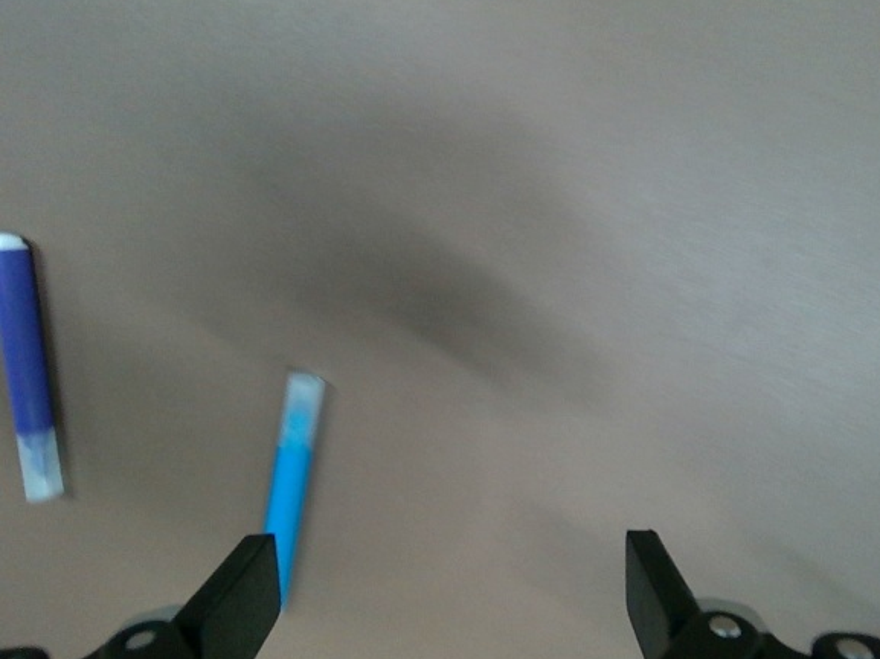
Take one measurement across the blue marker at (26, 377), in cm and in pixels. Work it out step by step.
Real span: about 13.3 cm
Endpoints: (8, 234), (43, 499)
Span in the image = sqrt((43 - 8)^2 + (499 - 234)^2) = 267 px
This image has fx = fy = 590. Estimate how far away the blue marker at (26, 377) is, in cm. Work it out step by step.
Distance from the camera = focal length * real span / span in the image = 590 * 13.3 / 267 = 29.4 cm
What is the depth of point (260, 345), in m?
0.274
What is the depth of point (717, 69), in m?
0.228
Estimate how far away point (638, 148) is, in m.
0.237
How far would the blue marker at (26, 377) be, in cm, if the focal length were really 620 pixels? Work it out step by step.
Distance from the camera = focal length * real span / span in the image = 620 * 13.3 / 267 = 30.9 cm
